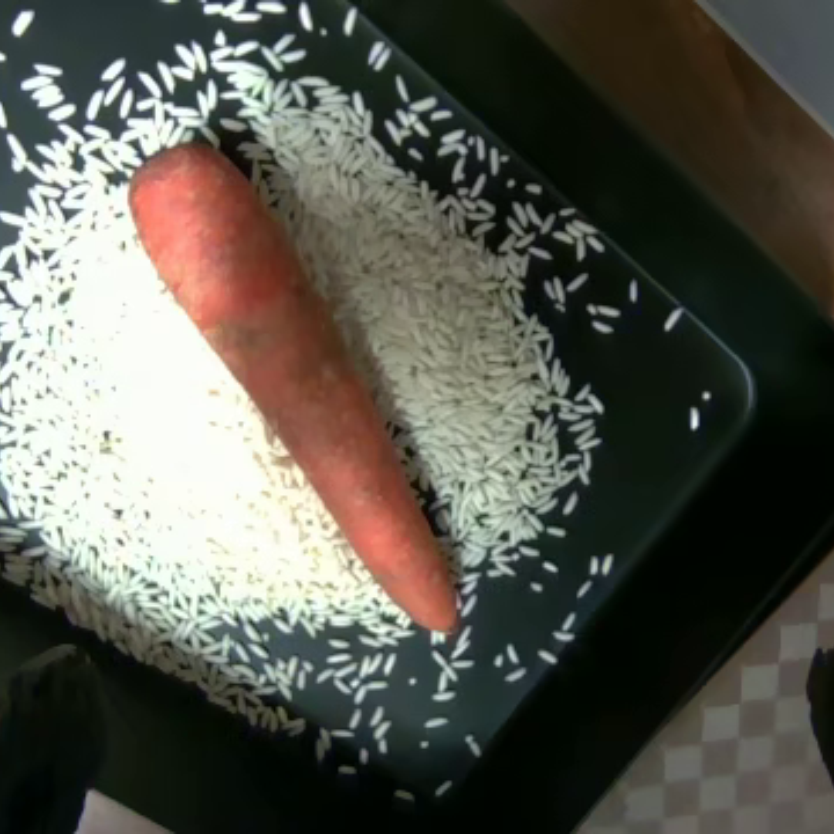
**Question:** Give me the direct distance from the carrot seen at [218, 246] to the black tray seen at [712, 536].
A. 0.084 m B. 0.150 m C. 0.026 m D. 0.047 m
**Answer:** B. 0.150 m

**Question:** Quick check: width of the carrot?
**Answer:** 0.023 m

**Question:** Of the black tray and the carrot, which sits deeper in the scene?
A. the black tray B. the carrot
**Answer:** A. the black tray

